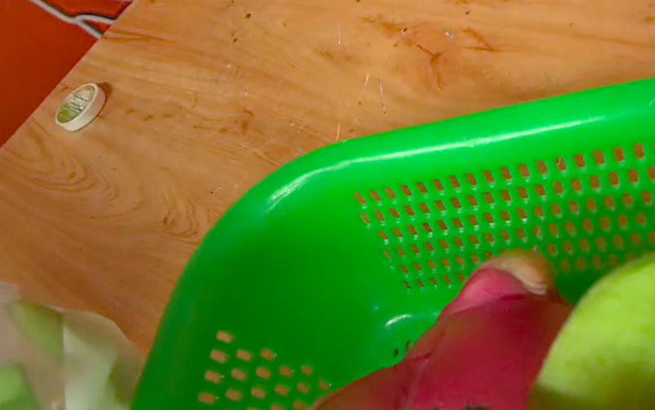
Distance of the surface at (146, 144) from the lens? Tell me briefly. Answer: The range from the camera to the surface at (146, 144) is 503 mm.
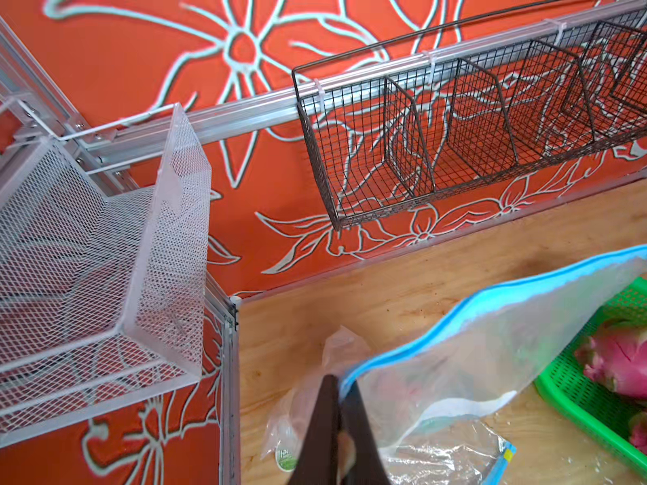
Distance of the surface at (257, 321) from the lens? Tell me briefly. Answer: The range from the camera to the surface at (257, 321) is 607 mm.
